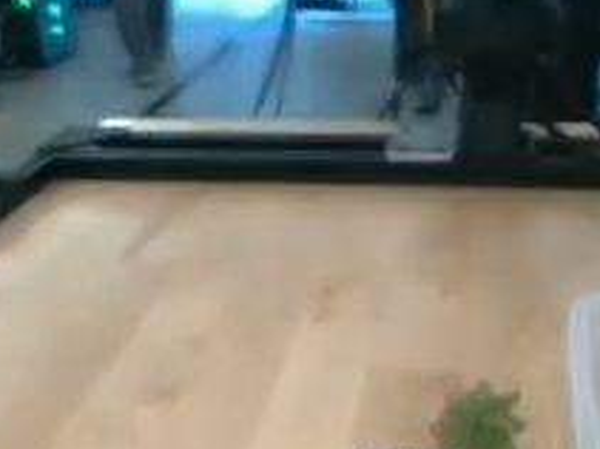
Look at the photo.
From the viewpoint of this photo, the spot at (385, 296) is 555 mm away.
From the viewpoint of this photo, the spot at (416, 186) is 730 mm away.
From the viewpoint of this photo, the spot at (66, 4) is 5047 mm away.
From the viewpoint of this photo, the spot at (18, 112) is 4316 mm away.
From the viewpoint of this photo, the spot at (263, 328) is 524 mm away.
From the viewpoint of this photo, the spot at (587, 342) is 384 mm away.
